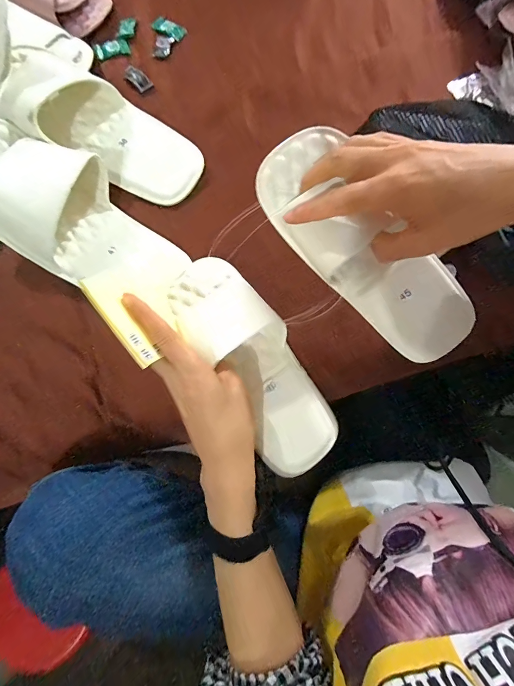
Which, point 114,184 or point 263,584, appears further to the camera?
point 114,184

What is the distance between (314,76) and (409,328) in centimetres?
38.3

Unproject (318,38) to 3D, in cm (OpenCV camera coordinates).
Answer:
(8.6, -42.3, 47.0)

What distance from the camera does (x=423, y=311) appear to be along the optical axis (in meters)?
0.297

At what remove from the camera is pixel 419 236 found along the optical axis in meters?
0.239

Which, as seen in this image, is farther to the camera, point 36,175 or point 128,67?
point 128,67

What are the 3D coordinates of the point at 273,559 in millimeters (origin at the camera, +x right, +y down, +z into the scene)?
(15, 190, 297)

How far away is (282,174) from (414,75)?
31.6 centimetres

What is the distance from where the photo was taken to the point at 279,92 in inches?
17.62

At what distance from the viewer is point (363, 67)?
45.6 centimetres

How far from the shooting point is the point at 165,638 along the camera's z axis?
2.047 ft

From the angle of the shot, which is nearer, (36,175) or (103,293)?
(103,293)

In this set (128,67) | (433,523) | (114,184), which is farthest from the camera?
(128,67)

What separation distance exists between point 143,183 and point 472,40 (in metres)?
0.479

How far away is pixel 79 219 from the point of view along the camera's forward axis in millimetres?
367

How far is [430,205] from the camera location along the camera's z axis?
223 millimetres

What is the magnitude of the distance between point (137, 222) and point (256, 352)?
20.1cm

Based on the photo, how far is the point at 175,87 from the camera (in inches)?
17.33

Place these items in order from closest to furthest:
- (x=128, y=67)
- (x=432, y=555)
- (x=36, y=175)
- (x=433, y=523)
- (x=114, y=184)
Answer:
(x=432, y=555)
(x=433, y=523)
(x=36, y=175)
(x=114, y=184)
(x=128, y=67)

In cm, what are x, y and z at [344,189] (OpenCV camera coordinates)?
(6.2, -10.7, 23.7)

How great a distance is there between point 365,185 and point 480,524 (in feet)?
0.910

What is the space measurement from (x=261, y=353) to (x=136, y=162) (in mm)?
267

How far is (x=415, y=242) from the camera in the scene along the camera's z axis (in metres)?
0.243
